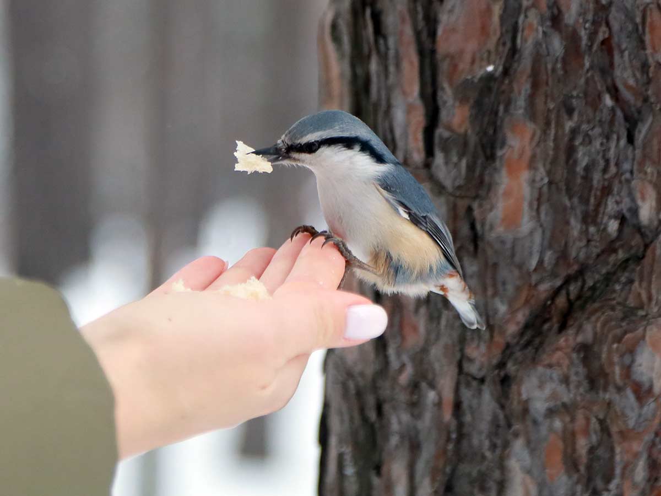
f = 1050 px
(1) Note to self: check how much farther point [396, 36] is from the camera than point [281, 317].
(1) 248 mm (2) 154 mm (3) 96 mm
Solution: (3)
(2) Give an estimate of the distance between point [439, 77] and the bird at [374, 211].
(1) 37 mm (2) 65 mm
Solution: (2)
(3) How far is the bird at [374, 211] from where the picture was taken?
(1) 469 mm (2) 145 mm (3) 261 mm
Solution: (1)
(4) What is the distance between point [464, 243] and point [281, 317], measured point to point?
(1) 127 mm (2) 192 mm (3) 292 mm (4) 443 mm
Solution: (1)
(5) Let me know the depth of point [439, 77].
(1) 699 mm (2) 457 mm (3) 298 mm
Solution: (2)
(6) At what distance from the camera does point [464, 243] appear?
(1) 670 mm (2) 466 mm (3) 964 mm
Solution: (2)
